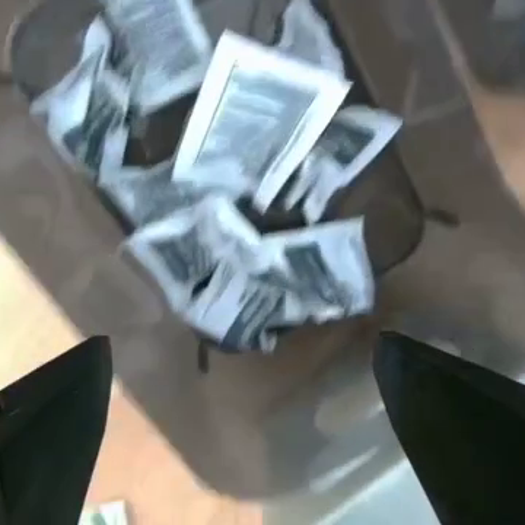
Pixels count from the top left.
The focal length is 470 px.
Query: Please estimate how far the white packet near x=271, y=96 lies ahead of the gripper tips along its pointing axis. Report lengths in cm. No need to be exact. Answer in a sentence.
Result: The axial distance from the jaws to the white packet near x=271, y=96 is 9 centimetres.
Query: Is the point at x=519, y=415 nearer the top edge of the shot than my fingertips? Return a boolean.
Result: False.
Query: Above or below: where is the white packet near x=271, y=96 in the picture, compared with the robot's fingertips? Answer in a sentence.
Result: The white packet near x=271, y=96 appears above the robot's fingertips in the picture.
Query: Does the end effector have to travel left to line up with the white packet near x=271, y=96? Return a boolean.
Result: False
